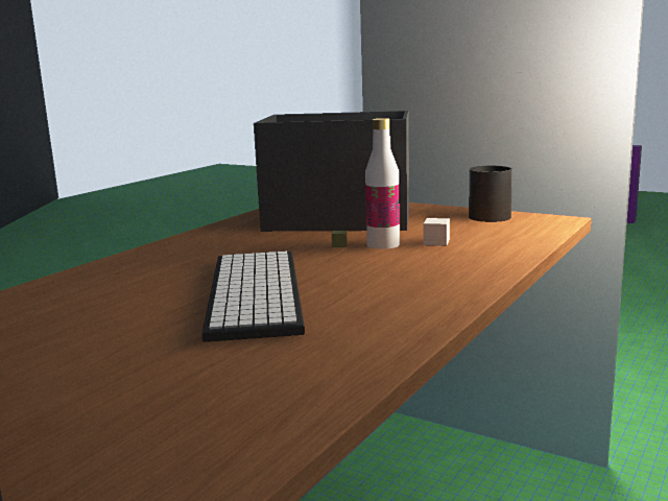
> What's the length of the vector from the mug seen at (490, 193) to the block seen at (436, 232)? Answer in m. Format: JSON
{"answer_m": 0.22}
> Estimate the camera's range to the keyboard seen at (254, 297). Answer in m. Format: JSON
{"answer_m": 1.01}
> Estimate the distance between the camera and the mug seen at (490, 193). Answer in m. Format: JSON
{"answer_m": 1.44}
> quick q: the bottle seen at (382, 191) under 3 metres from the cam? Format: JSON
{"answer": true}
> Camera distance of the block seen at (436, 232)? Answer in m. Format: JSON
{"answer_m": 1.29}
